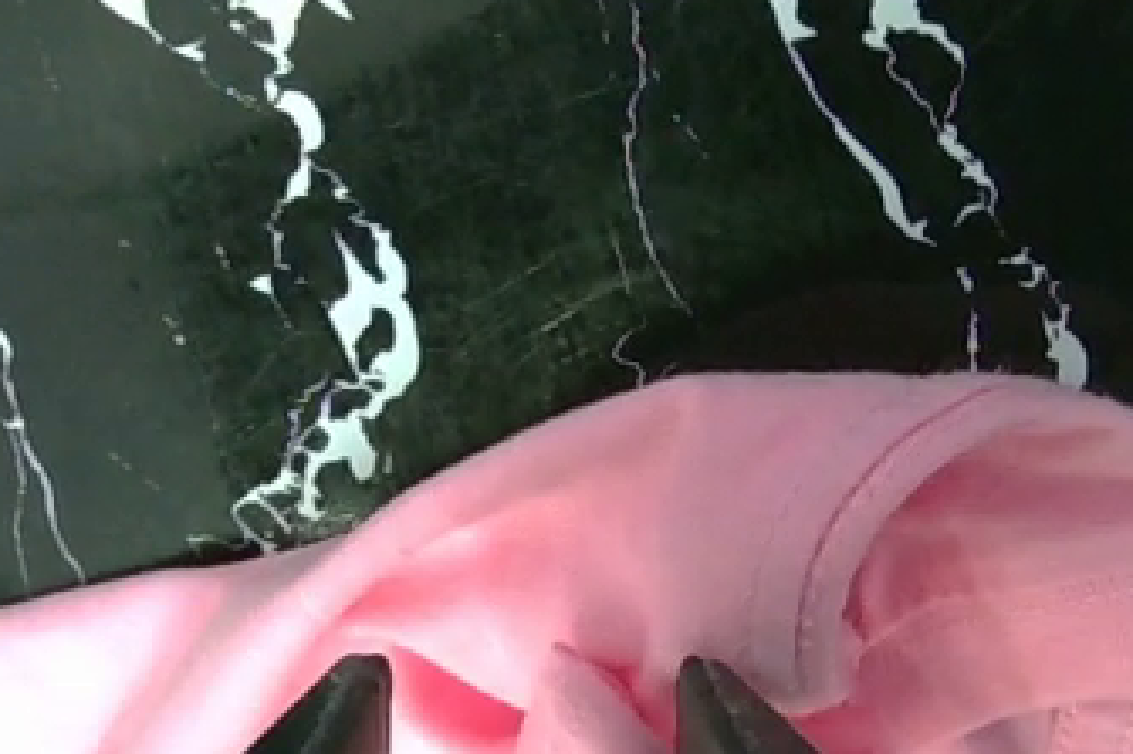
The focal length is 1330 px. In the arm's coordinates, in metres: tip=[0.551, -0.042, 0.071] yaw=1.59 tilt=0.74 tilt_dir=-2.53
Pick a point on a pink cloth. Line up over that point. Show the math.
Pink cloth: pixel (999, 596)
Spot straight below the gripper: (606, 623)
Gap right in the image: about 0.045 m
Gap up in the image: about 0.006 m
Image right, in the arm's axes = (cos(yaw), sin(yaw)) = (cos(1.59), sin(1.59)) = (-0.019, 1.000)
Image up, in the arm's axes = (-sin(yaw), cos(yaw)) = (-1.000, -0.019)
Move = gap right * image right + gap up * image up = 0.045 * (-0.019, 1.000) + 0.006 * (-1.000, -0.019) = (-0.007, 0.045) m
Target = tip + move = (0.551, -0.042) + (-0.007, 0.045) = (0.544, 0.003) m
Length of the move = sqrt((-0.007)^2 + 0.045^2) = 0.046 m
Lined up to begin with (within 0.02 m)? 0.046 >= 0.02, so no
